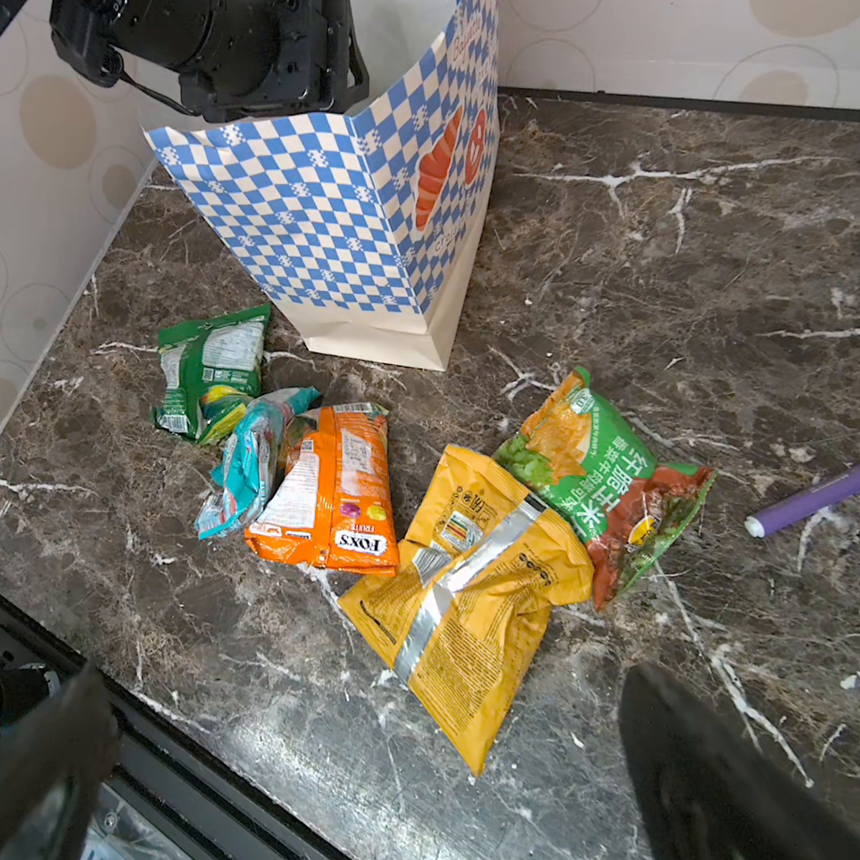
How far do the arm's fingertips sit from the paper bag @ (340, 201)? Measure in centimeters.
About 30.1 cm
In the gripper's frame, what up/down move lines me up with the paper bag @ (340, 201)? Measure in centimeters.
Up: 4.0 cm
